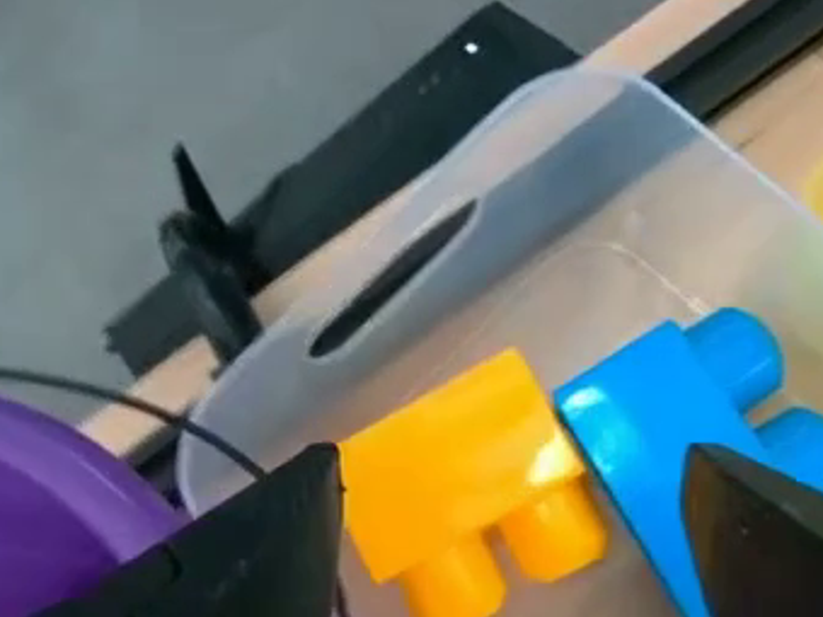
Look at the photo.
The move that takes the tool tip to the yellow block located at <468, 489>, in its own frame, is 0.7cm left, 4.9cm down and 8.0cm forward.
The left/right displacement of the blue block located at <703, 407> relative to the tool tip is 5.2cm right.
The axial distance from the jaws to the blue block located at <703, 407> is 8.2cm.
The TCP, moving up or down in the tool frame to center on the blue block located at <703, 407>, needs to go 2.6cm down.
